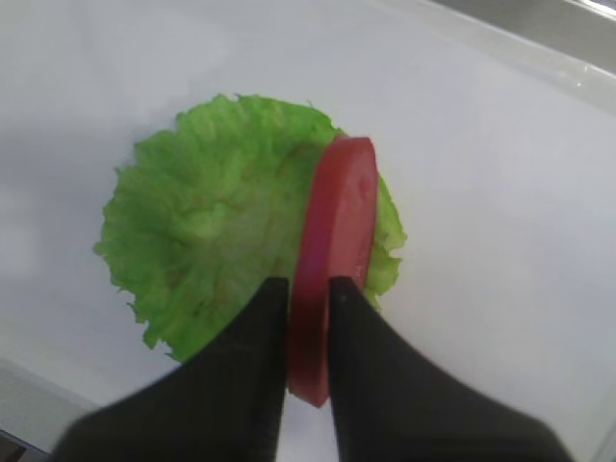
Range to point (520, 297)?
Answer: It's 19.8 centimetres away.
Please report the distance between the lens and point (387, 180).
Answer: I'd estimate 19.8 centimetres.
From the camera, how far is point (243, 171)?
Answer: Depth: 18.4 centimetres.
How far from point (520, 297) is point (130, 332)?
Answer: Straight line: 17.4 centimetres.
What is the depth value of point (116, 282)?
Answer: 19.2 centimetres, roughly.
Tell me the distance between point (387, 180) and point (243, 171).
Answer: I'd say 6.1 centimetres.
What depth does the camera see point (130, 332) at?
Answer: 22.1 centimetres.
